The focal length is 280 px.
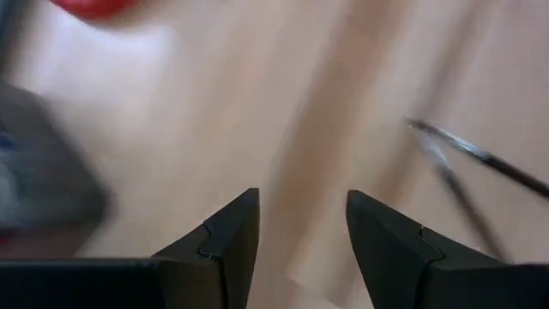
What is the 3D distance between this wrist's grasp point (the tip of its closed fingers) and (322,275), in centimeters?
10.8

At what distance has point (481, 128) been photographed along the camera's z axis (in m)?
0.176

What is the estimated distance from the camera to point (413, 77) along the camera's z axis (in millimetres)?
191

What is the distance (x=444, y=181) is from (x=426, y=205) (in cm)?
1.9

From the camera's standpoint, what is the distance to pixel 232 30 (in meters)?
0.234

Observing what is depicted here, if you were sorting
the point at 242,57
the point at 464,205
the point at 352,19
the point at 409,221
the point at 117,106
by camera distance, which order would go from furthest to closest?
the point at 117,106
the point at 242,57
the point at 352,19
the point at 464,205
the point at 409,221

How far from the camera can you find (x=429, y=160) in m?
0.182

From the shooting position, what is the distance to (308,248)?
198 millimetres

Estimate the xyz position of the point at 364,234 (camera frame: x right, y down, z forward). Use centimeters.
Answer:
(2.7, 2.3, 8.3)

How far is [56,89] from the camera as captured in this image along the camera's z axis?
283 mm

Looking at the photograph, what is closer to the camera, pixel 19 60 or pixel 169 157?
pixel 169 157

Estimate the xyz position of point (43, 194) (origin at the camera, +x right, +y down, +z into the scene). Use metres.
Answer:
(-0.165, 0.026, 0.195)

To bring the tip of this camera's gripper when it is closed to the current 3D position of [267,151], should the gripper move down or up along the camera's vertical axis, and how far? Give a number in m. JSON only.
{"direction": "up", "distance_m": 0.023}

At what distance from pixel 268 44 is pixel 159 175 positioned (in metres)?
0.143

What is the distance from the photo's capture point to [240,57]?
0.229 meters

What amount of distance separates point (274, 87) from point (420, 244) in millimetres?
175

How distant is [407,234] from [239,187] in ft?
0.530

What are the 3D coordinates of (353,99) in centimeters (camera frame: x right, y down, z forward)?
(5.6, -4.1, 20.0)

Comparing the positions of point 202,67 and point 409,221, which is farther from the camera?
point 202,67

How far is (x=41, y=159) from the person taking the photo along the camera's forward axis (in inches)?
8.62

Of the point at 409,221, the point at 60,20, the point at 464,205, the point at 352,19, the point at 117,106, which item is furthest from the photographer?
the point at 60,20

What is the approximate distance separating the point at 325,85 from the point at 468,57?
0.312 feet

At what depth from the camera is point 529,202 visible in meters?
0.165

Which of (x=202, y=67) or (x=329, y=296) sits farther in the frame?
(x=202, y=67)

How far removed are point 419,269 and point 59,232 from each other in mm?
233

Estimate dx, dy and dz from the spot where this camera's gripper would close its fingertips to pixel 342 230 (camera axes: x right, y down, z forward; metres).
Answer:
(0.036, 0.032, 0.083)

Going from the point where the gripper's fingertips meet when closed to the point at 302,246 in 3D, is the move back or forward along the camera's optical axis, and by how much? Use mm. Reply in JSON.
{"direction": "forward", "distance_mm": 90}
